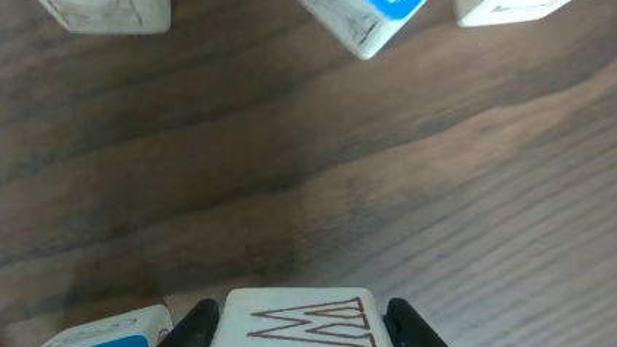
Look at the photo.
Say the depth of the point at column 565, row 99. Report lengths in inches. Approximately 6 inches
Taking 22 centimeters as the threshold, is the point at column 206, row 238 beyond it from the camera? No
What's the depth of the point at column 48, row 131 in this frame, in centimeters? Approximately 13 centimeters
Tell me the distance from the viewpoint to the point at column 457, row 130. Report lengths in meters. Approximately 0.15 meters
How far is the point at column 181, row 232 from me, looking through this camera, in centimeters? Approximately 13 centimeters
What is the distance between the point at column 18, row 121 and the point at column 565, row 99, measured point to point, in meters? Approximately 0.17 meters
